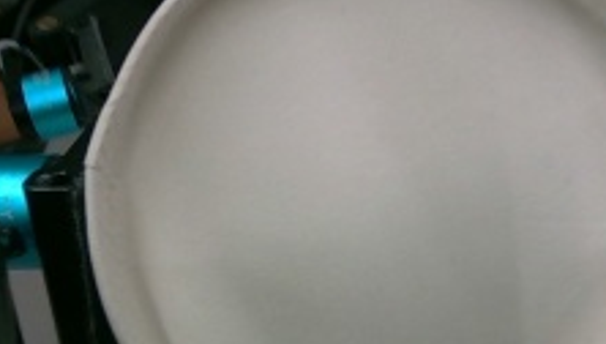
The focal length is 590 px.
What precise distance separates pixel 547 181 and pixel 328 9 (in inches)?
1.51

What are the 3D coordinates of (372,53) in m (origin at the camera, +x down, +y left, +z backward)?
(-0.017, -0.010, -0.082)

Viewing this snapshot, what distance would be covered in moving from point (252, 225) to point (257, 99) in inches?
0.69

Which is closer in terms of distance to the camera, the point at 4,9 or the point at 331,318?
the point at 331,318

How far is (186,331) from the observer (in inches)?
3.18

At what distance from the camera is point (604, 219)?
7.8 centimetres

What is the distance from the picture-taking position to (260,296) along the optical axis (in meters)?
0.080

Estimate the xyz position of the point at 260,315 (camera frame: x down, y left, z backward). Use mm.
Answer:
(19, 6, -80)

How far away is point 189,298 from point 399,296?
0.028 metres

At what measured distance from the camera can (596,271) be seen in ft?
0.258

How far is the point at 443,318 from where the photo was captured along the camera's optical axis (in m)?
0.079

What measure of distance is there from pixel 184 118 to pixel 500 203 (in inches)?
1.77

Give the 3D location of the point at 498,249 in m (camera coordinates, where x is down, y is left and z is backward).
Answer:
(0.010, -0.026, -0.079)

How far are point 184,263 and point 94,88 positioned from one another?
8.3 centimetres

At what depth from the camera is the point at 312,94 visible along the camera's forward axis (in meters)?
0.082

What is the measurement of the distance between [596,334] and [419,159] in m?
0.033

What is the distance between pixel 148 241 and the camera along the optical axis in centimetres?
8.2

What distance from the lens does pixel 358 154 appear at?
0.080m

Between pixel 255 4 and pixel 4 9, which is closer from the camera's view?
pixel 255 4

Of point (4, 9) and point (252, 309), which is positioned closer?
point (252, 309)

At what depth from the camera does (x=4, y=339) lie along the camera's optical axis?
0.190 ft
